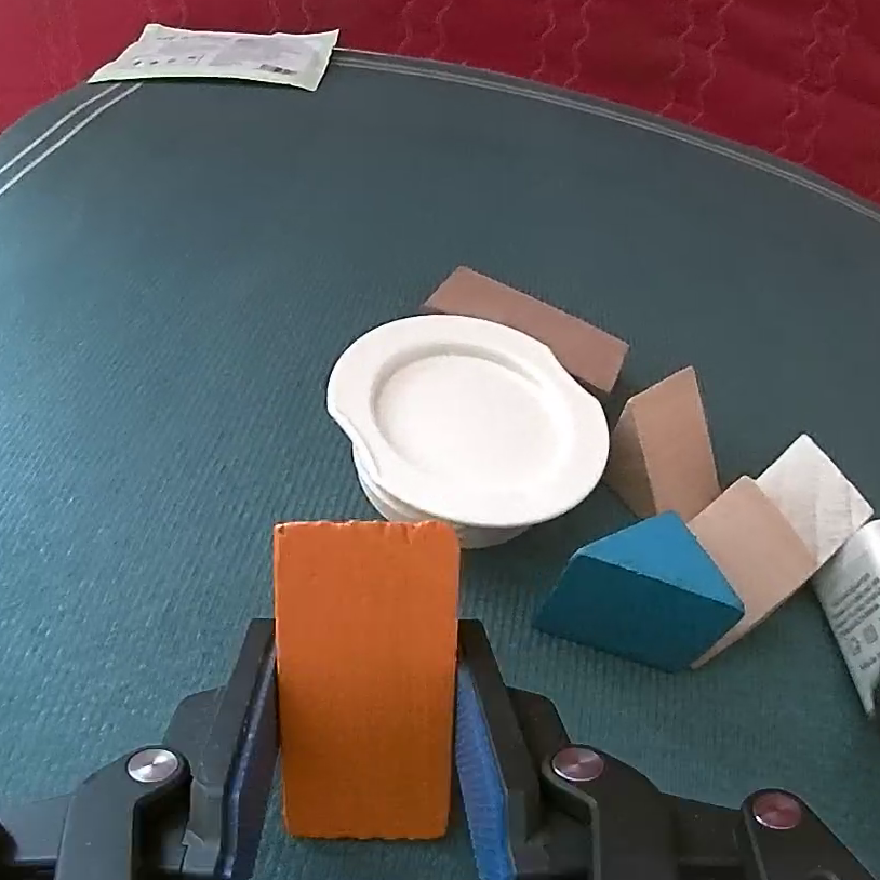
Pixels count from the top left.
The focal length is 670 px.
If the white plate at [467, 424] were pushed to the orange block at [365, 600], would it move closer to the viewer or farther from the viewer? closer
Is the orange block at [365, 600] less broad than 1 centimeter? no
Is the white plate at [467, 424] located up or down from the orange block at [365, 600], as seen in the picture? up
